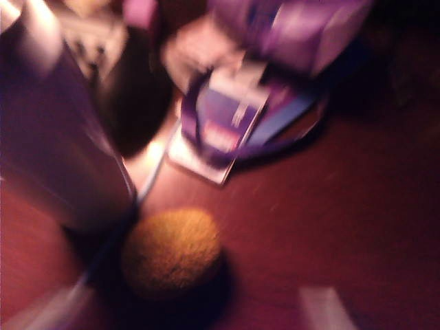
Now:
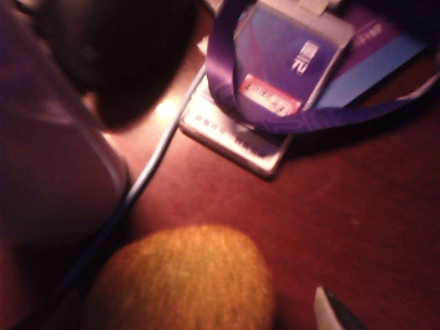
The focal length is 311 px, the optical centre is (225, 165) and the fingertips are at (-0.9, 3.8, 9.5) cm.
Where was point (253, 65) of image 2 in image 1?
[208, 122]
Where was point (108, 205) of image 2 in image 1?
[125, 205]
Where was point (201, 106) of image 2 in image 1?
[178, 147]
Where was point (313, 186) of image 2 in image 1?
[247, 190]
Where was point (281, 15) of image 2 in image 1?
[223, 92]
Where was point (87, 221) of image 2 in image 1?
[115, 213]
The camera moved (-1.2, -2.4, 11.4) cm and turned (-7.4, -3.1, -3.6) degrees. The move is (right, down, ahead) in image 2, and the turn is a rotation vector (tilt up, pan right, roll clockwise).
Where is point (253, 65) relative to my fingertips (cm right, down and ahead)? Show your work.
Match in image 1: (208, 122)
Lens distortion: small
Without the rotation = (208, 122) rotated by (7.4, 3.1, 3.6) degrees = (229, 80)
Shift in x = 229 - 253 = -24 px
Pixels from centre = 229 - 225 = 4 px
Depth = (focal length * move right - pixels from centre * move ahead) / shift = (311 * (-1.2) - 4 * 11.4) / (-24) = (-373.2 - 45.6) / (-24) = -418.8 / (-24) = 17.4 cm
Right of the camera = (x - centre x) * depth / focal length = (253 - 225) * 17.4 / 311 = 1.6 cm
Down from the camera = (y - centre y) * depth / focal length = (65 - 165) * 17.4 / 311 = -5.6 cm
Offset = (right, down, depth) - fingertips = (1.6, -5.6, 17.4) - (-0.9, 3.8, 9.5) = (2.5, -9.4, 7.9) cm
Is that point where the fingertips would close? no
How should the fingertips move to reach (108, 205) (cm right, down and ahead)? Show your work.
Match in image 1: (125, 205)
Lens distortion: small
Without the rotation = (125, 205) rotated by (7.4, 3.1, 3.6) degrees = (143, 159)
Shift in y = 159 - 205 = -46 px
Pixels from centre = 159 - 165 = -6 px
Depth = (focal length * move down - pixels from centre * move ahead) / shift = (311 * (-2.4) - (-6) * 11.4) / (-46) = (-746.4 - (-68.4)) / (-46) = -678 / (-46) = 14.7 cm
Right of the camera = (x - centre x) * depth / focal length = (108 - 225) * 14.7 / 311 = -5.5 cm
Down from the camera = (y - centre y) * depth / focal length = (205 - 165) * 14.7 / 311 = 1.9 cm
Offset = (right, down, depth) - fingertips = (-5.5, 1.9, 14.7) - (-0.9, 3.8, 9.5) = (-4.6, -1.9, 5.2) cm
Is that point where the fingertips would close? no
